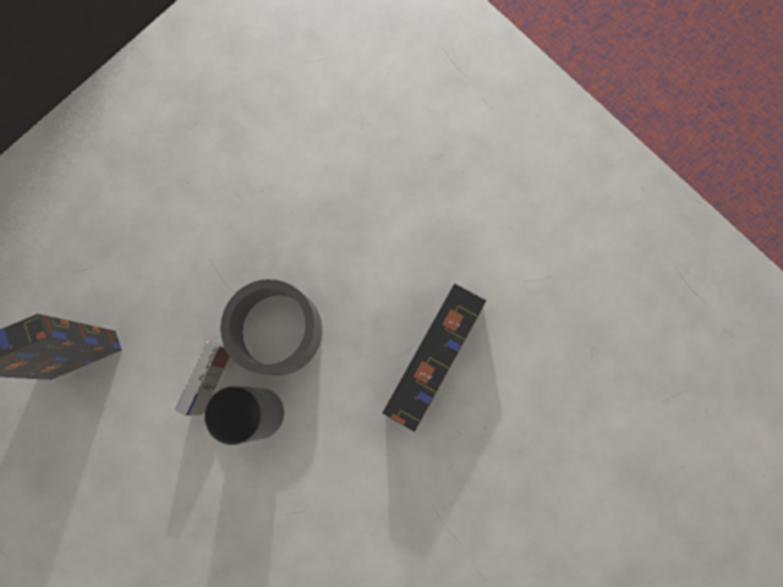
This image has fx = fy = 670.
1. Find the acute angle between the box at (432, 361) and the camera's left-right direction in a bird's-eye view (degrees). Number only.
61
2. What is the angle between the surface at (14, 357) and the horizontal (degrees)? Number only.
89
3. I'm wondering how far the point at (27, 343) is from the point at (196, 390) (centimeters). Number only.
15.5
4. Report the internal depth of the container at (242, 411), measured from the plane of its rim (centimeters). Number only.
8.7
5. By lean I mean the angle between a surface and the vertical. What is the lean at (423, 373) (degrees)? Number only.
90
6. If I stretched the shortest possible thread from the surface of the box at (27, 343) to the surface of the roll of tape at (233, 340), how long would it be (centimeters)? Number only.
12.2
